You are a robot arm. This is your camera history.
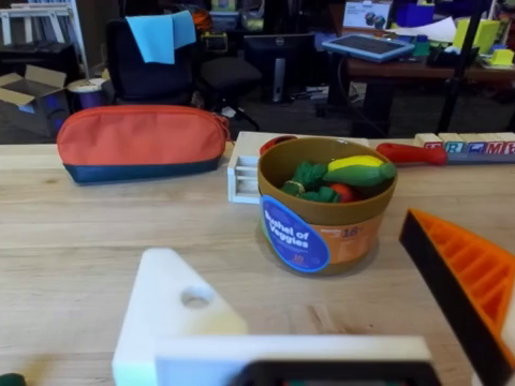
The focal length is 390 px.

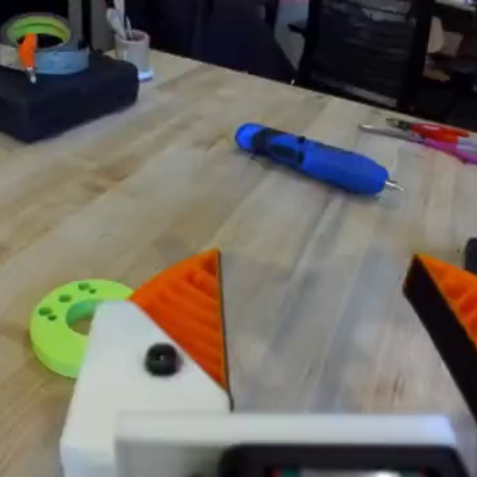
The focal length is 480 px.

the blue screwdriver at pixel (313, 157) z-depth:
61cm
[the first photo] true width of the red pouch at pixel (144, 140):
10cm
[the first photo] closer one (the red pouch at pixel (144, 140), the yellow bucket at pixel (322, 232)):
the yellow bucket
